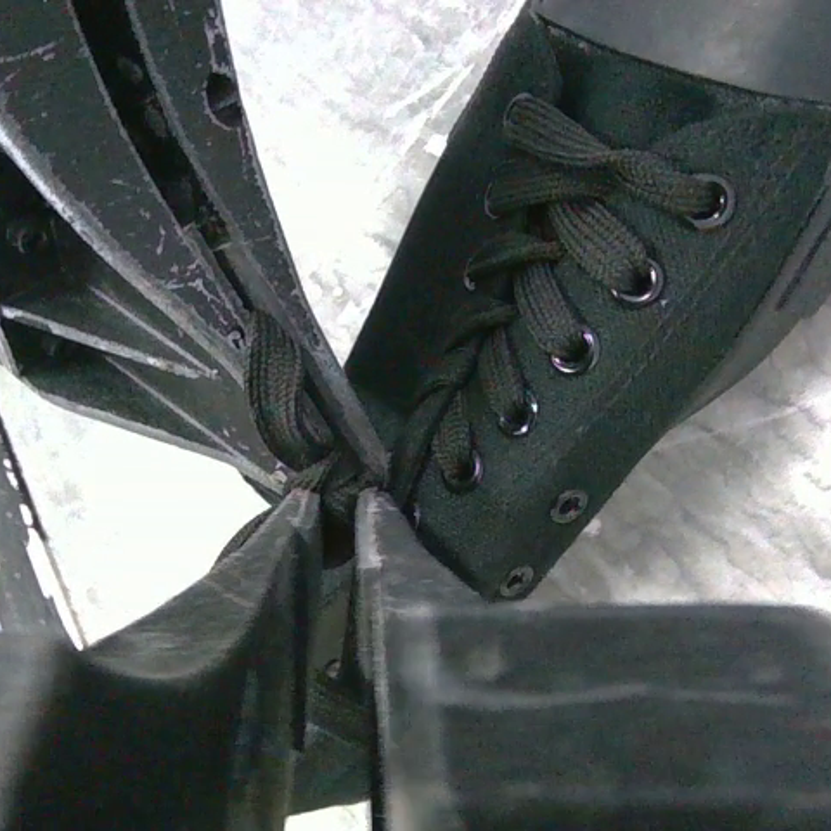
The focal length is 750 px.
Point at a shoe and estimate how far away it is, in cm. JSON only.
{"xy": [677, 154], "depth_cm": 13.0}
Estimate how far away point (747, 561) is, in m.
0.16
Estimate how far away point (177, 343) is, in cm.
14.7
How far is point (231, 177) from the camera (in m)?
0.13
